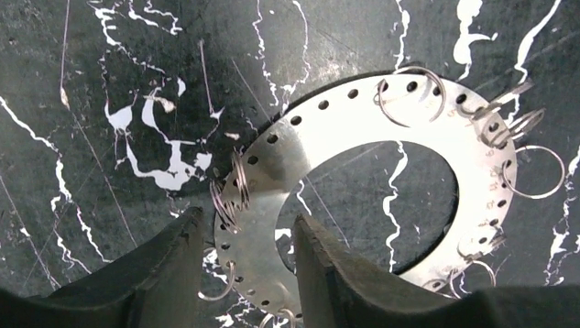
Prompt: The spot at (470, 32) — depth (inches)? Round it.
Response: Around 6 in.

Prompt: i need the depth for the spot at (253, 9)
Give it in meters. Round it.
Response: The depth is 0.13 m.

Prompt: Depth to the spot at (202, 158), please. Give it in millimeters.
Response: 151 mm or so.

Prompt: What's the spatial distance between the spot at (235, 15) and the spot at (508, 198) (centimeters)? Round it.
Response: It comes to 15 cm.

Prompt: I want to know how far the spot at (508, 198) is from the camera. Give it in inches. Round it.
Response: It's roughly 8 in from the lens.

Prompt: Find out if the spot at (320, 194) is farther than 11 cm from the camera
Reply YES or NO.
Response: YES

